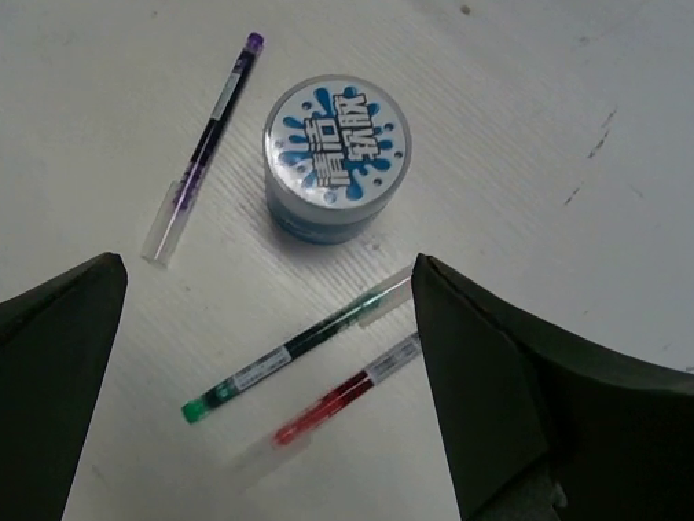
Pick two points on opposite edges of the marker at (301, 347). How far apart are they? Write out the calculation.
True size ≈ 13.1 cm
Opposite edges: (187, 419), (408, 282)
Size in the image = √((408 - 187)² + (419 - 282)²) = 260 px
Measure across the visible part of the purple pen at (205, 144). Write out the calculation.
True size ≈ 14.2 cm
Opposite edges: (151, 261), (257, 33)
Size in the image = √((257 - 151)² + (261 - 33)²) = 251 px
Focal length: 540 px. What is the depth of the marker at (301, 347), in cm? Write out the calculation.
Distance = focal length × true size / size in the image = 540 × 13.1 / 260 = 27.2 cm
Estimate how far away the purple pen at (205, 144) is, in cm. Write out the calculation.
Distance = focal length × true size / size in the image = 540 × 14.2 / 251 = 30.5 cm
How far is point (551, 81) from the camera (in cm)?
31.7
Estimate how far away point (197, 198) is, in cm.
29.3
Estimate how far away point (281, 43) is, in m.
0.318
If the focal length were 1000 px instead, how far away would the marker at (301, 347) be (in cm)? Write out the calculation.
Distance = focal length × true size / size in the image = 1000 × 13.1 / 260 = 50.4 cm
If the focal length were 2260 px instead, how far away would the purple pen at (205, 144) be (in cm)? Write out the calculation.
Distance = focal length × true size / size in the image = 2260 × 14.2 / 251 = 127.9 cm
